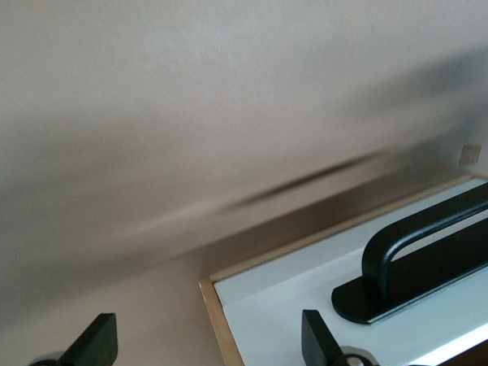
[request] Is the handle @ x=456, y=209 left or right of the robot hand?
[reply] Right
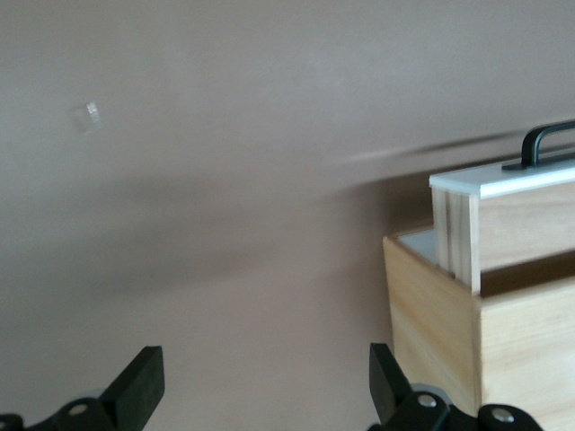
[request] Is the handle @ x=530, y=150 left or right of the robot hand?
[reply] Right
